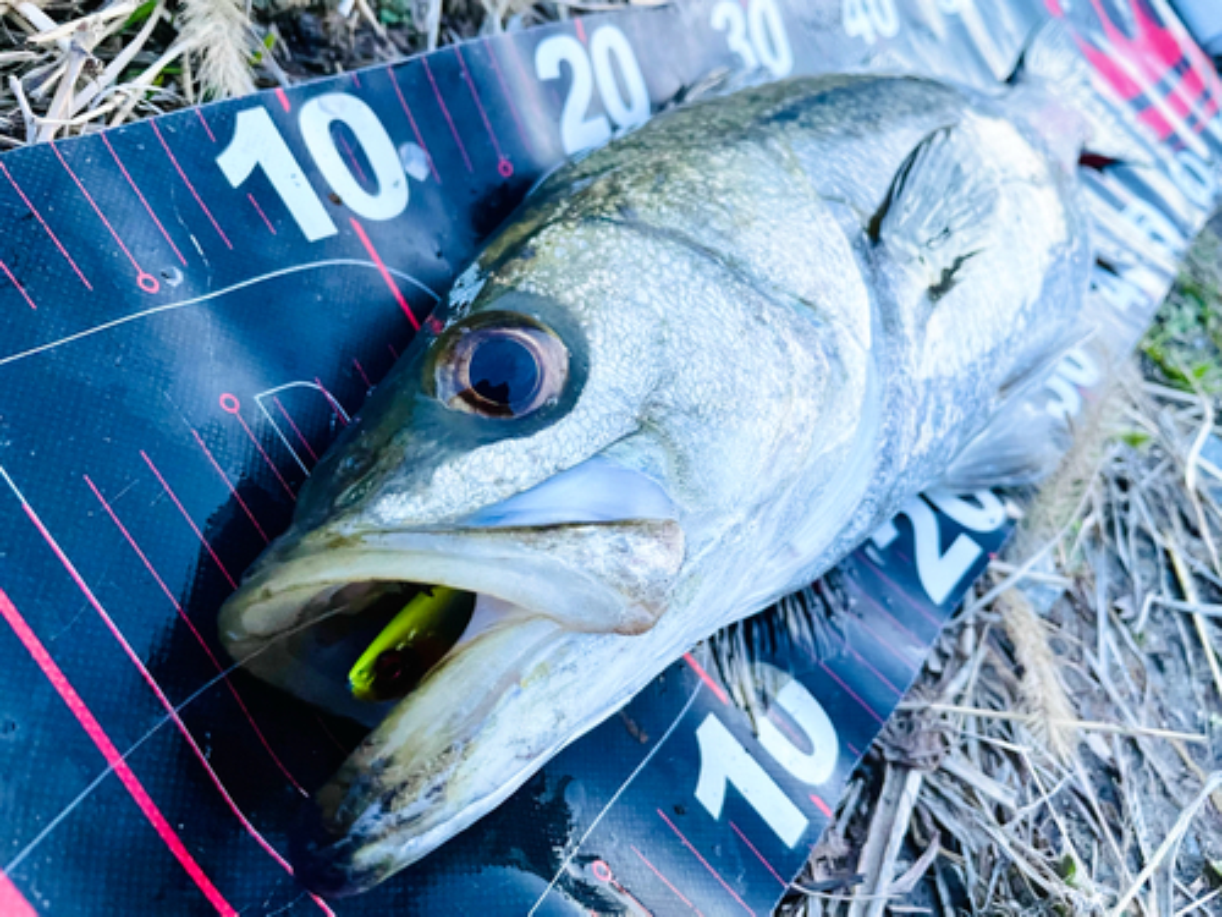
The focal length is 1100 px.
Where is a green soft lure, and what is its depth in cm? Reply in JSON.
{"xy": [411, 644], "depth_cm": 21.3}
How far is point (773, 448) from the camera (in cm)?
23.8
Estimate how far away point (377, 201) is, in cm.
28.4
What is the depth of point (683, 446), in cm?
22.1
